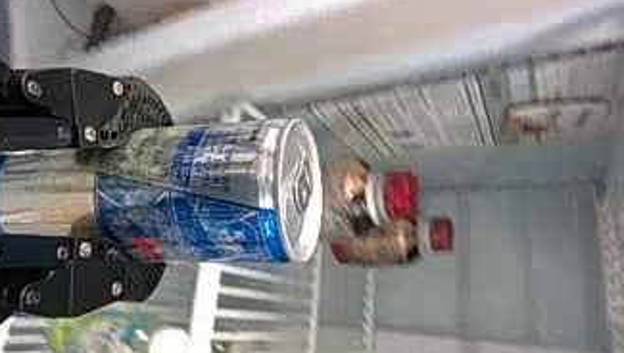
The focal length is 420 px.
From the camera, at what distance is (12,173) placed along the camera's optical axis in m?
0.153

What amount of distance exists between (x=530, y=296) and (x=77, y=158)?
523mm

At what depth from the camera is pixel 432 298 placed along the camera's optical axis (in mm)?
560

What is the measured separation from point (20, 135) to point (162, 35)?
25.5 centimetres

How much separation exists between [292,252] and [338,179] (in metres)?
0.186

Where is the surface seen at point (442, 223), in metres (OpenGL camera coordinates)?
(0.134, -0.049, -0.431)

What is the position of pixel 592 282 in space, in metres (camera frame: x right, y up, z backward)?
(0.322, -0.123, -0.481)

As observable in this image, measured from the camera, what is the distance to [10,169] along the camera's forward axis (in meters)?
0.154

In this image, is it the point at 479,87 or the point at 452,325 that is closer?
the point at 479,87

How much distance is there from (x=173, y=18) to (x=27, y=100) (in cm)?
140.7

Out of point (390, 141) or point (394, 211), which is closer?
point (394, 211)

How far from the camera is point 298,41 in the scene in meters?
0.287

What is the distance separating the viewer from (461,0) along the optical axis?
0.241 meters

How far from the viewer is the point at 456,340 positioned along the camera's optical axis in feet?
1.698

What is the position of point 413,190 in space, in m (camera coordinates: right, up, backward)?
(0.075, -0.011, -0.311)

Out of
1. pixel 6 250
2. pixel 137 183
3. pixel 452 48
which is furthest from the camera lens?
pixel 452 48

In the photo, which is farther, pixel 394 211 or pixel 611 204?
pixel 611 204

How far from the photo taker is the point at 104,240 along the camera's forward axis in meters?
0.144

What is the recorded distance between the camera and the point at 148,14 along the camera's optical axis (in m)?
1.366

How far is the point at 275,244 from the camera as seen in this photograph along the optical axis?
0.131m

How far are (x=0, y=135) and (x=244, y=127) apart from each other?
0.070m

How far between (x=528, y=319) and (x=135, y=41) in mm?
524

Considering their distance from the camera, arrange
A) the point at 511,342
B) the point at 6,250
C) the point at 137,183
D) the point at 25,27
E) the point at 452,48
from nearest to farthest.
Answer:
the point at 6,250 → the point at 137,183 → the point at 452,48 → the point at 511,342 → the point at 25,27
